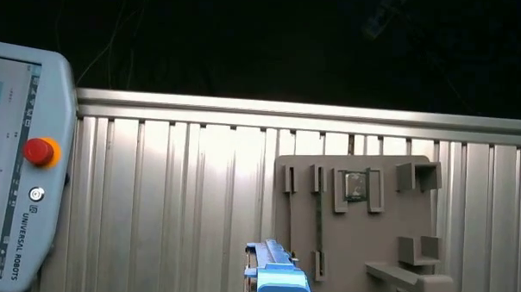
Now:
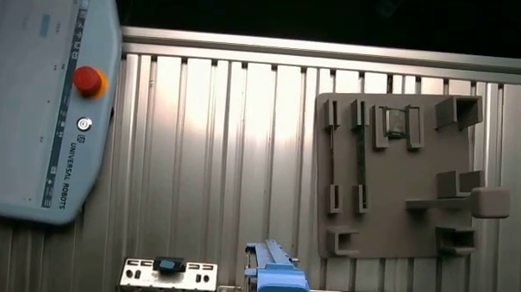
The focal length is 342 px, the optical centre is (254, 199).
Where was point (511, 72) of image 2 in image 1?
[475, 131]
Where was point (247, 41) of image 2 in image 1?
[206, 102]
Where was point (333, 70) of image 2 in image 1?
[293, 130]
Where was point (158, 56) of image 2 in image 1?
[115, 118]
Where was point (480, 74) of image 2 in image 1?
[444, 133]
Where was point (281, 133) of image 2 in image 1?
[240, 195]
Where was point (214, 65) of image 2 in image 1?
[172, 126]
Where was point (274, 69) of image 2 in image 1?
[234, 129]
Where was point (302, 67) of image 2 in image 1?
[261, 128]
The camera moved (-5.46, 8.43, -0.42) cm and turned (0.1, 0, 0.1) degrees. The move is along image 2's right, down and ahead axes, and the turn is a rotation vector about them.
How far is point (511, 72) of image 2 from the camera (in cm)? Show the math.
Match in image 1: (475, 131)
Lens distortion: small
Corrected for the turn = (475, 131) rotated by (-0.1, 0, -0.1) degrees = (475, 131)
Parallax in y = 131 − 72 = 59 px
Pixels from centre = 131 − 199 = -68 px
Depth = (focal length × move down − pixels from centre × move ahead) ÷ parallax = (342 × 8.43 − (-68) × (-0.42)) ÷ 59 = (2883.06 − 28.56) ÷ 59 = 2854.5 ÷ 59 = 48.4 cm
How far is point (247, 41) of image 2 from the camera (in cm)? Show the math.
Match in image 1: (206, 102)
Lens distortion: small
Corrected for the turn = (206, 102) rotated by (-0.1, 0, -0.1) degrees = (206, 103)
Parallax in y = 103 − 41 = 62 px
Pixels from centre = 103 − 199 = -96 px
Depth = (focal length × move down − pixels from centre × move ahead) ÷ parallax = (342 × 8.43 − (-96) × (-0.42)) ÷ 62 = (2883.06 − 40.32) ÷ 62 = 2842.74 ÷ 62 = 45.9 cm
